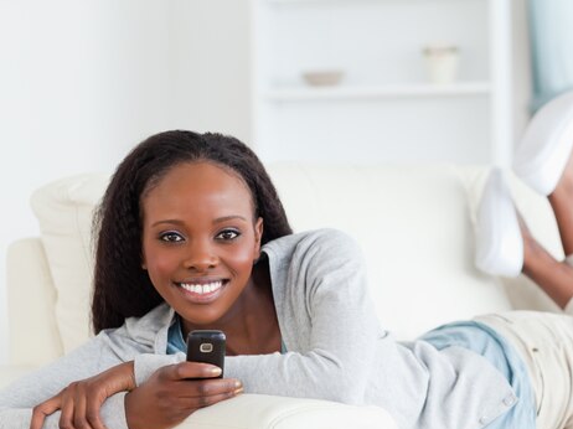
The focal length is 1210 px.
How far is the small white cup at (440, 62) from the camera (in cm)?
405.5
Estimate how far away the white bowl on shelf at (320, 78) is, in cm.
415.2
